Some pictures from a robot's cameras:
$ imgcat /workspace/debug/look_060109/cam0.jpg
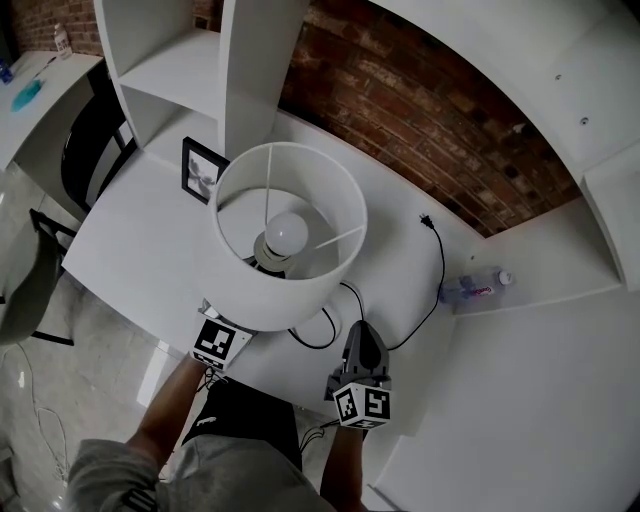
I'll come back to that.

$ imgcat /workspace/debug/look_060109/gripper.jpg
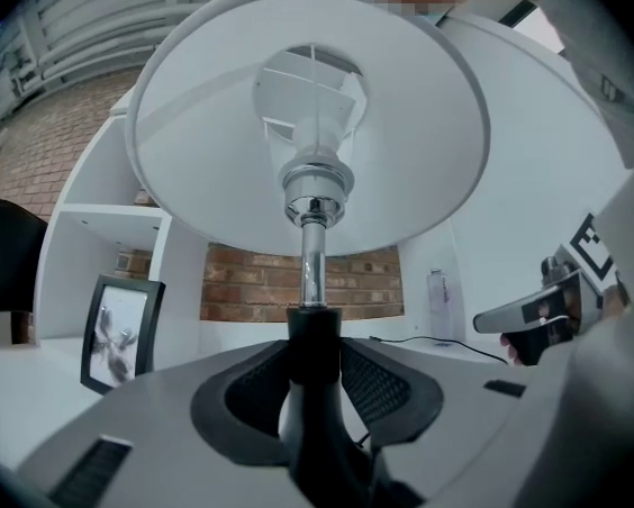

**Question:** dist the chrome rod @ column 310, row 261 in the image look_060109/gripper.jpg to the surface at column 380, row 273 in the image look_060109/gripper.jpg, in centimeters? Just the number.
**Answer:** 64.3

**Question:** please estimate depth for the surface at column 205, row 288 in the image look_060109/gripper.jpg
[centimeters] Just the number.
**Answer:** 43.9

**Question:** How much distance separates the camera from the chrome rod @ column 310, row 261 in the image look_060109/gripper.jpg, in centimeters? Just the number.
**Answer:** 11.4

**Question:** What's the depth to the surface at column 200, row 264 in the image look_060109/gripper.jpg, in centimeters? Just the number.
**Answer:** 35.2

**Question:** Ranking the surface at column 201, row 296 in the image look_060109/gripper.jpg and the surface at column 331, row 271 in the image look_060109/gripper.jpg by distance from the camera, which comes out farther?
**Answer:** surface at column 331, row 271 in the image look_060109/gripper.jpg

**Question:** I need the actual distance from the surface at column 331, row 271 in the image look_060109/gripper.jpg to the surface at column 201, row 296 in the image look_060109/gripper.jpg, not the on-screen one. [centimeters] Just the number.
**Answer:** 42.9

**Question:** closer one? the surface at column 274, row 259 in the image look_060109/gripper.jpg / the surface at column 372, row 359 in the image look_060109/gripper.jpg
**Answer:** surface at column 372, row 359 in the image look_060109/gripper.jpg

